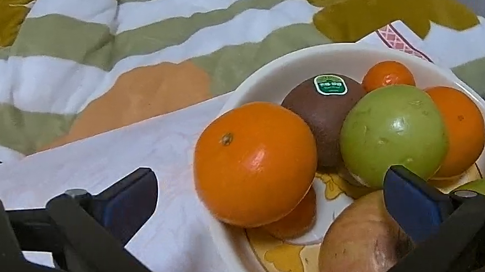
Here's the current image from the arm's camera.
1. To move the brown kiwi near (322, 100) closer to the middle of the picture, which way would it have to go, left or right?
left
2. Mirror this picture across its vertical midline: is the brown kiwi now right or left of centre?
left
